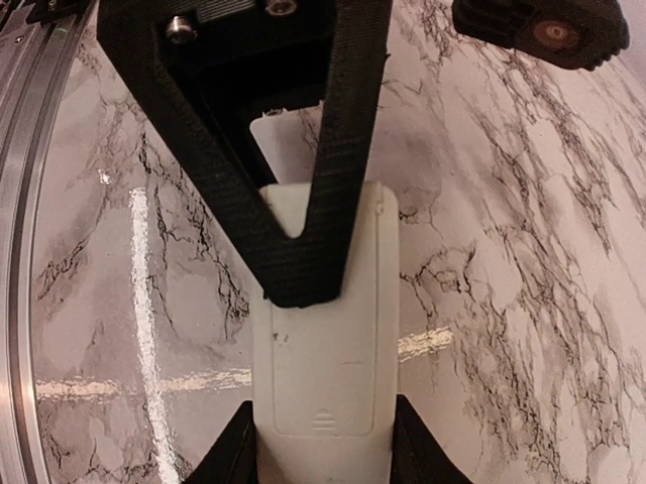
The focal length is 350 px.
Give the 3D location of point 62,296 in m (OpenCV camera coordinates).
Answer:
(-0.133, 0.030, 0.147)

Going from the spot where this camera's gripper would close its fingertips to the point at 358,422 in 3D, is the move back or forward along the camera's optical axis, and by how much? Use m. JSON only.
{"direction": "back", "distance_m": 0.017}

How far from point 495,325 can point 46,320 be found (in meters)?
0.242

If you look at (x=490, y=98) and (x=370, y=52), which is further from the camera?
(x=490, y=98)

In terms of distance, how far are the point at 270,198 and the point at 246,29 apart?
1.55 inches

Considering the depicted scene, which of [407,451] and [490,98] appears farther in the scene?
[490,98]

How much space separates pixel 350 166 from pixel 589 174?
27.8cm

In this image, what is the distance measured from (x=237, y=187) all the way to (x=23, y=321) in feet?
0.547

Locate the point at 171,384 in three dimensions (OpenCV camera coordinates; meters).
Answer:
(-0.067, 0.067, 0.142)

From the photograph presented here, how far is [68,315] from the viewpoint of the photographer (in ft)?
0.476

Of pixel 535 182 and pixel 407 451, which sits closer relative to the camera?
pixel 407 451

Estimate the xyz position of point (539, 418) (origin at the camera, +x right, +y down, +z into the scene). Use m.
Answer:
(0.130, 0.104, 0.155)

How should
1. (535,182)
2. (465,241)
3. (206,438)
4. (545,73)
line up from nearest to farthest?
1. (206,438)
2. (465,241)
3. (535,182)
4. (545,73)

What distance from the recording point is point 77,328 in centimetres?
14.4

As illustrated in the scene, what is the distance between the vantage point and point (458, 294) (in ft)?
0.575

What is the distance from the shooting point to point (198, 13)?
0.199 feet

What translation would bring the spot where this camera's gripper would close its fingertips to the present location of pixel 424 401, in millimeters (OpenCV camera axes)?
(52, 29, 60)

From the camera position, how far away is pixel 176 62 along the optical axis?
0.066 metres

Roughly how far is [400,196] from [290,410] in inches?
5.60

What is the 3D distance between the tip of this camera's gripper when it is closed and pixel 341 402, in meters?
0.020

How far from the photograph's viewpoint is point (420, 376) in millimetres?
158

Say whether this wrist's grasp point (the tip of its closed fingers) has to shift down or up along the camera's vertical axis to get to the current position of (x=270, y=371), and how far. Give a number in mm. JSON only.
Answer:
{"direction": "up", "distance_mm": 19}

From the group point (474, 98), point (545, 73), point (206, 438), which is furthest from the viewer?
point (545, 73)

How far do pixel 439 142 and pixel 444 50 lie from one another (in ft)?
0.352

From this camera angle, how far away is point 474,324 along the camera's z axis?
0.560 ft

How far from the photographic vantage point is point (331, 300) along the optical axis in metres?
0.076

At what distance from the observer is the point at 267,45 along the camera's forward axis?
2.78 inches
